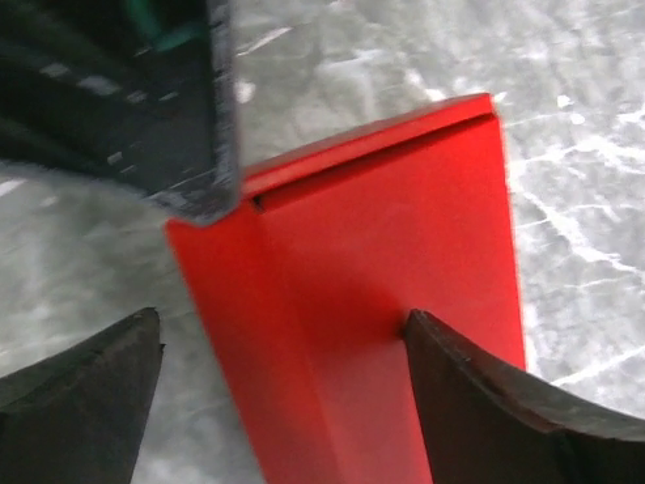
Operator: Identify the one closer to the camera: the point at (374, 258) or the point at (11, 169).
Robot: Pretty sure it's the point at (11, 169).
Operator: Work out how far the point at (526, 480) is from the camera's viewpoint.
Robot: The camera is 6.8 cm from the point at (526, 480).
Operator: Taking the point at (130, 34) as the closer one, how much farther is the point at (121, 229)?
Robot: About 7.4 cm.
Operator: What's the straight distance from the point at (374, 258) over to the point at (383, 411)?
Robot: I get 5.1 cm.
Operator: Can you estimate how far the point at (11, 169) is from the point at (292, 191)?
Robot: Around 6.5 cm.
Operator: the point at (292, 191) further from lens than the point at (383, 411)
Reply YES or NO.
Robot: NO.
